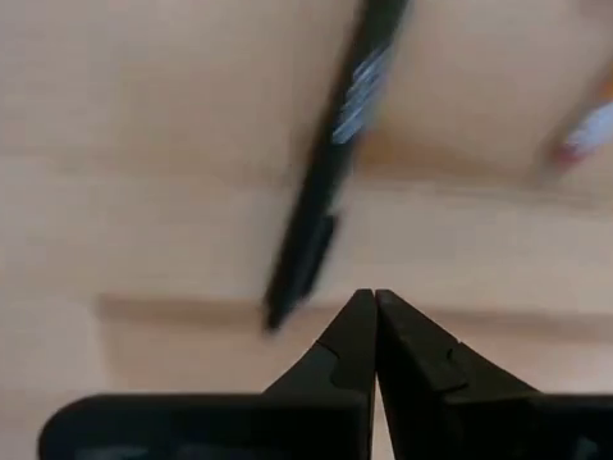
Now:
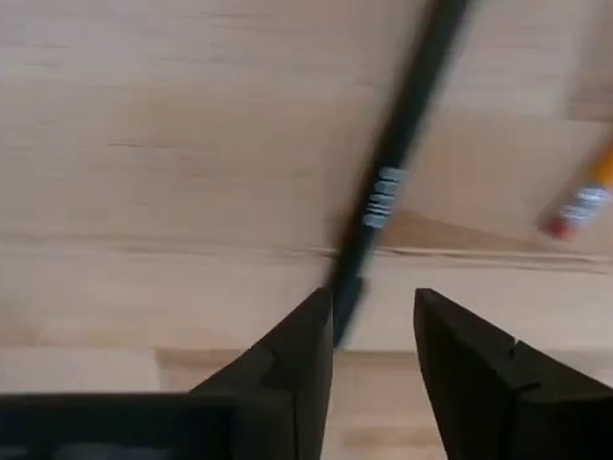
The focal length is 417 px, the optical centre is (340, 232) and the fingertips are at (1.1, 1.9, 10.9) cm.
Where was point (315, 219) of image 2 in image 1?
[275, 134]
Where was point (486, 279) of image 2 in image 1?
[474, 218]
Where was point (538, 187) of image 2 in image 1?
[541, 104]
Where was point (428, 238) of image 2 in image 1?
[410, 165]
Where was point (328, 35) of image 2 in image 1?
out of view
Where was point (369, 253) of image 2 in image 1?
[341, 182]
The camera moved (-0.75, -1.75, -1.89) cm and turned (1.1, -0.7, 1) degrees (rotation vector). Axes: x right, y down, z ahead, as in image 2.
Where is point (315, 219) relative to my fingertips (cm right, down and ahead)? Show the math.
Match in image 1: (275, 134)
Lens distortion: small
With the camera's turn undone = (275, 134) rotated by (-1.1, 0.7, -1) degrees = (279, 144)
Shift in y = 144 − 219 = -75 px
Pixels from centre = 144 − 232 = -88 px
Depth = (focal length × move down − pixels from centre × move ahead) / shift = (417 × (-1.75) − (-88) × (-1.89)) / (-75) = (-729.75 − 166.32) / (-75) = -896.07 / (-75) = 11.9 cm
Right of the camera = (x − centre x) × depth / focal length = (315 − 340) × 11.9 / 417 = -0.7 cm
Down from the camera = (y − centre y) × depth / focal length = (219 − 232) × 11.9 / 417 = -0.4 cm
Offset = (right, down, depth) − fingertips = (-0.7, -0.4, 11.9) − (1.1, 1.9, 10.9) = (-1.8, -2.3, 1.0) cm
Between the fingers? no
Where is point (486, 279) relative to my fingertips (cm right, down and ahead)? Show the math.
Match in image 1: (474, 218)
Lens distortion: small
With the camera's turn undone = (474, 218) rotated by (-1.1, 0.7, -1) degrees = (479, 224)
Shift in y = 224 − 279 = -55 px
Pixels from centre = 224 − 232 = -8 px
Depth = (focal length × move down − pixels from centre × move ahead) / shift = (417 × (-1.75) − (-8) × (-1.89)) / (-55) = (-729.75 − 15.12) / (-55) = -744.87 / (-55) = 13.5 cm
Right of the camera = (x − centre x) × depth / focal length = (486 − 340) × 13.5 / 417 = 4.7 cm
Down from the camera = (y − centre y) × depth / focal length = (279 − 232) × 13.5 / 417 = 1.5 cm
Offset = (right, down, depth) − fingertips = (4.7, 1.5, 13.5) − (1.1, 1.9, 10.9) = (3.6, -0.4, 2.6) cm
Between the fingers? no
